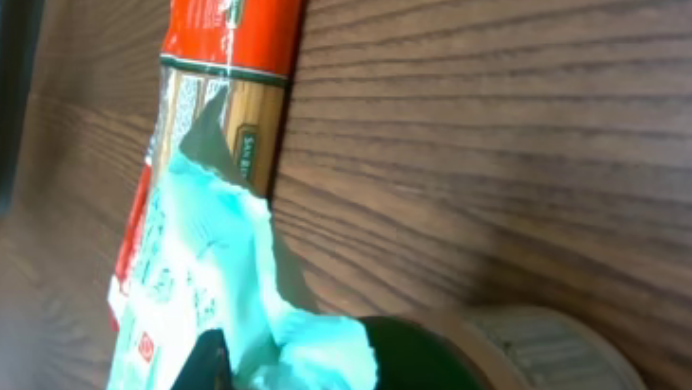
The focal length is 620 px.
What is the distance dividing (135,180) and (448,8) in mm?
257

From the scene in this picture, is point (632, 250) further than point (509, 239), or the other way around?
point (509, 239)

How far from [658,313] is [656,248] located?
0.015 meters

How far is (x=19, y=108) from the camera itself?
2.048 ft

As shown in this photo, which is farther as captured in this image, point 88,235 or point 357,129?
point 88,235

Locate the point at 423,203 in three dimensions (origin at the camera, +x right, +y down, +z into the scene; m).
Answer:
(0.025, 0.002, 0.214)

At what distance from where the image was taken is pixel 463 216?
0.201m

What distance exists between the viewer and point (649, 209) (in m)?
0.162

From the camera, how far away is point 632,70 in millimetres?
166

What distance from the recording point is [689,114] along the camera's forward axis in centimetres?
15.6

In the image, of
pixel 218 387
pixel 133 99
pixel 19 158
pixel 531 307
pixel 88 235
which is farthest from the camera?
pixel 19 158

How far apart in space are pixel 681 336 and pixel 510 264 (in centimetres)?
4.6

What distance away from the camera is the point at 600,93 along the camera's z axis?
0.172 m

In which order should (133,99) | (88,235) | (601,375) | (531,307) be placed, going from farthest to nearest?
(88,235), (133,99), (531,307), (601,375)

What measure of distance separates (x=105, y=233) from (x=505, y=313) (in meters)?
0.341

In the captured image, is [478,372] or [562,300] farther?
[562,300]

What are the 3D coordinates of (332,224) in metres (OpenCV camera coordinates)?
(-0.006, 0.011, 0.247)

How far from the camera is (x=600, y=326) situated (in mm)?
169

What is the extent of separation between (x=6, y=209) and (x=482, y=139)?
616mm

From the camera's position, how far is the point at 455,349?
0.126 m

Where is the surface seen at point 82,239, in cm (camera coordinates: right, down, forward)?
(-20.5, 3.5, 46.2)

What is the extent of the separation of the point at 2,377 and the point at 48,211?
19.8 cm

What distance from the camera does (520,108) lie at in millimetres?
188
